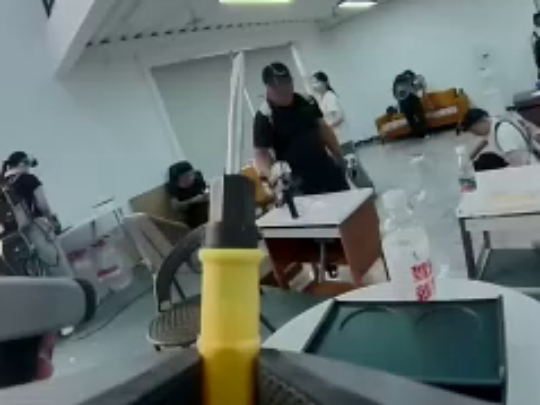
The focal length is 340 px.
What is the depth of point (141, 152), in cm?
405.3
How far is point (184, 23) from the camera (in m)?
4.285
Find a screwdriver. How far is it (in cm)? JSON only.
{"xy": [227, 335], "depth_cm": 10.1}
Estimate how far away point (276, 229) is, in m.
1.896
